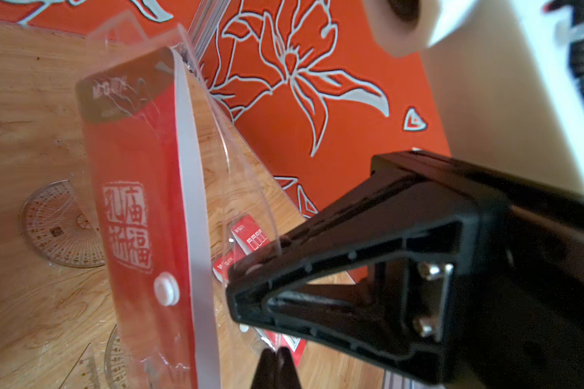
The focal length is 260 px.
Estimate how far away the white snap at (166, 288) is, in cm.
9.9
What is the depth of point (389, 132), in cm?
48.5
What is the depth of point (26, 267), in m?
0.219
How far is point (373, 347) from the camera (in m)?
0.098
